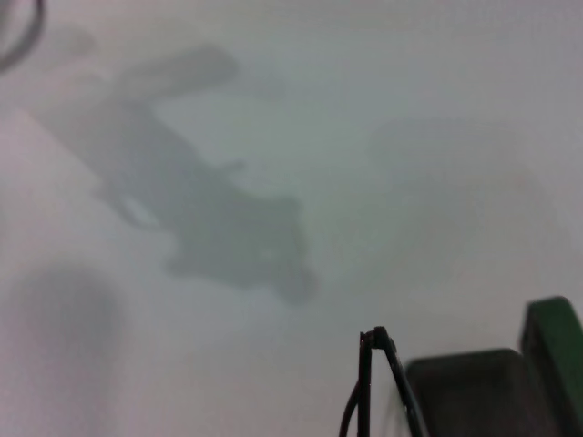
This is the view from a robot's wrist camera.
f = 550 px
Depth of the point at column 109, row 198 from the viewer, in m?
0.369
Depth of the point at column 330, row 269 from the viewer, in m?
0.343
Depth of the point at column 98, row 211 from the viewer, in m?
0.363
